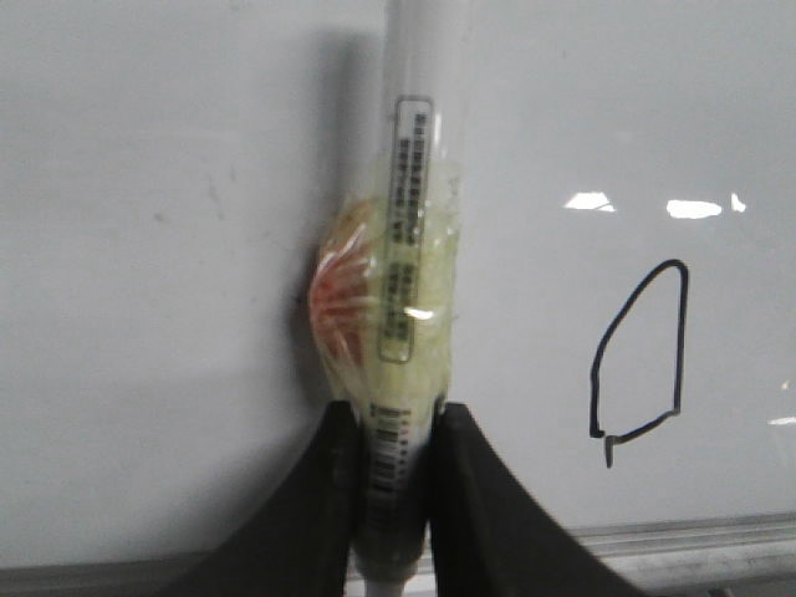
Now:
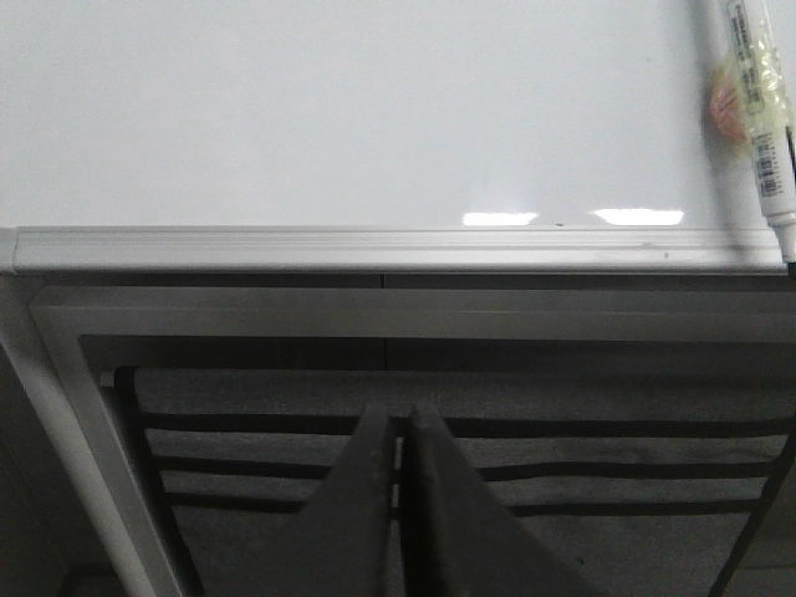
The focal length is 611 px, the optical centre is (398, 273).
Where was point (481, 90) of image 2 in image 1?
out of view
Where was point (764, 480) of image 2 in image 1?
out of view
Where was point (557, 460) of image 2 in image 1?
out of view
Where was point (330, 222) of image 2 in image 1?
out of view
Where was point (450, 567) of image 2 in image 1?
on the gripper
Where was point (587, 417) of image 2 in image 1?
out of view
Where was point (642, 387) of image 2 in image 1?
out of view
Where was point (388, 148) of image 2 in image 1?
out of view
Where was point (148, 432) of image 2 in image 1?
out of view
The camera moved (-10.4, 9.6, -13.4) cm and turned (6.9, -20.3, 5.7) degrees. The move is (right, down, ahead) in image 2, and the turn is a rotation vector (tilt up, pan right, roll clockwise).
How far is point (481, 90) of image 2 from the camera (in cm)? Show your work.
Same point in image 1: out of view, so can't triangulate
Estimated depth ≈ 26.5 cm
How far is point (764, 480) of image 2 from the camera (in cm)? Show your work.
Same point in image 1: out of view, so can't triangulate
Estimated depth ≈ 39.2 cm
